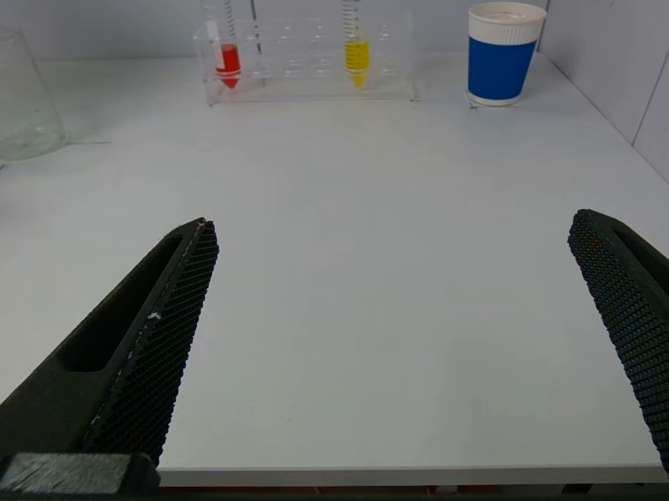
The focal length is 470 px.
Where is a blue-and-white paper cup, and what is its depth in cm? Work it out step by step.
Location: (506, 21)
Opposite edges: (469, 53), (532, 54)
Apparent span = sqrt((532 - 469)^2 + (54 - 53)^2) = 63 px
Physical span ≈ 6.3 cm
Distance from the camera = focal length * physical span / apparent span = 470 * 6.3 / 63 = 47.0 cm
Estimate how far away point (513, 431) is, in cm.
22.3
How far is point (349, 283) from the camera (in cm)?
30.4
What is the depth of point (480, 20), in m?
0.463
